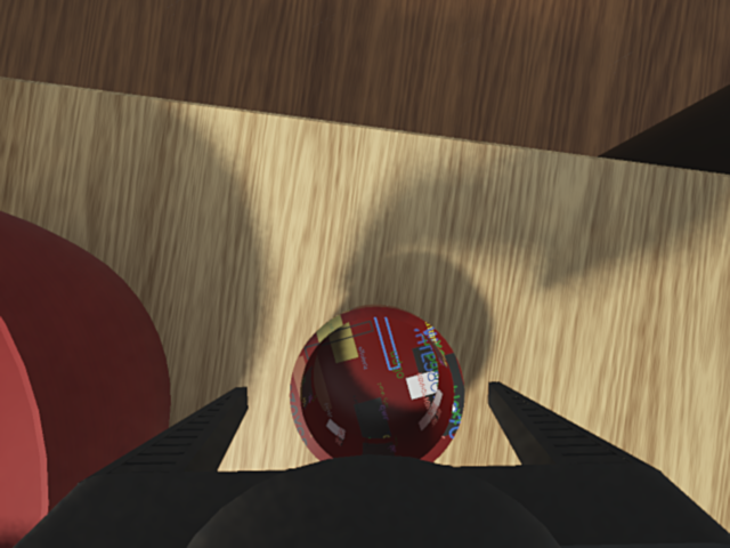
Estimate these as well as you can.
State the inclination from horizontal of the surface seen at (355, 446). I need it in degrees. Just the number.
88
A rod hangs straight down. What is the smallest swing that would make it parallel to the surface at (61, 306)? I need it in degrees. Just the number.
2
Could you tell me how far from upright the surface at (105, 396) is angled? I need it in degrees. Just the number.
3
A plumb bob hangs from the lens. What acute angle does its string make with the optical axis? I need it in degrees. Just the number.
1
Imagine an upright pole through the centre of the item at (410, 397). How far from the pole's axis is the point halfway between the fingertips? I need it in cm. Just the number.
0.8
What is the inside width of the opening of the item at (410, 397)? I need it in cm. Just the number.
6.8
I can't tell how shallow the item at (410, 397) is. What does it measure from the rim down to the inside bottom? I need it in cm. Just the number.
4.0
